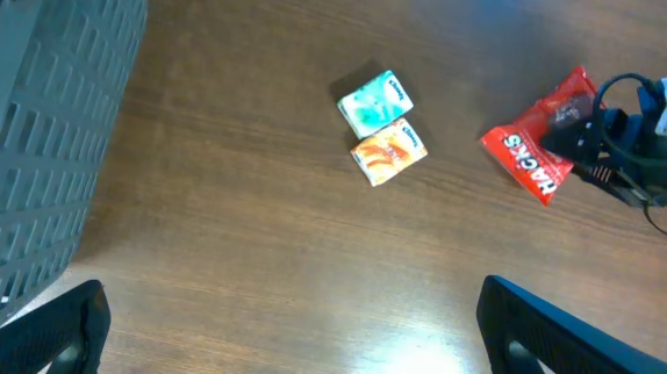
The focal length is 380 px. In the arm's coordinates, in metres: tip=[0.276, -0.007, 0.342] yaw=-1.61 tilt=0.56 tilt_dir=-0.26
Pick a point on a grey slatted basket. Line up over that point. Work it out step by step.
Grey slatted basket: at (29, 130)
Where the gripper would land: (254, 220)
Error right in the picture ~ -0.148 m
Error up in the picture ~ 0.065 m
Picture right, in the arm's axes = (cos(yaw), sin(yaw)) = (cos(-1.61), sin(-1.61)) = (-0.039, -0.999)
Picture up, in the arm's axes = (-sin(yaw), cos(yaw)) = (0.999, -0.039)
Move = error right * picture right + error up * picture up = -0.148 * (-0.039, -0.999) + 0.065 * (0.999, -0.039) = (0.071, 0.145) m
Target = tip + move = (0.276, -0.007) + (0.071, 0.145) = (0.347, 0.138) m
Length of the move = sqrt(0.071**2 + 0.145**2) = 0.161 m
Lined up to begin with (within 0.02 m)? 0.161 >= 0.02, so no
